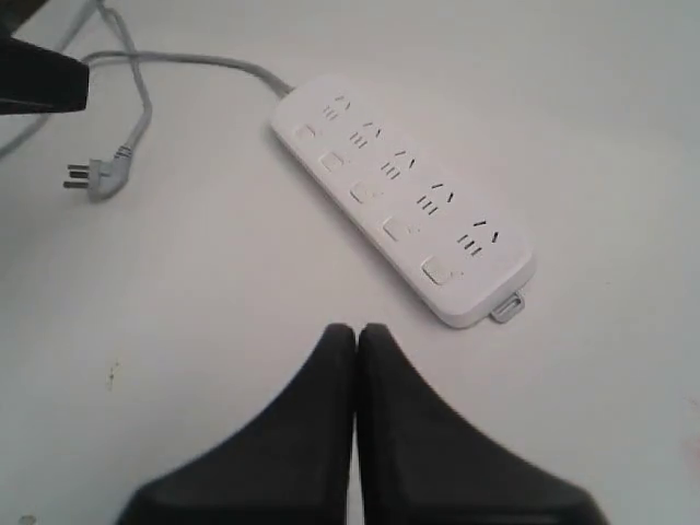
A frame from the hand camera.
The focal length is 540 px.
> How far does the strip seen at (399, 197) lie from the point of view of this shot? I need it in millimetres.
352 millimetres.
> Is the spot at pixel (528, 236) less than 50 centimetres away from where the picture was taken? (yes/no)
Yes.
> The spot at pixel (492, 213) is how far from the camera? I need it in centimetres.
32.5 centimetres.
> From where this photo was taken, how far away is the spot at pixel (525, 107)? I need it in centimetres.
39.2 centimetres.
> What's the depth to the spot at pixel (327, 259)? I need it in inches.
14.9 inches.
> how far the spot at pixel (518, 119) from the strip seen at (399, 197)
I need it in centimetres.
11.2 centimetres.
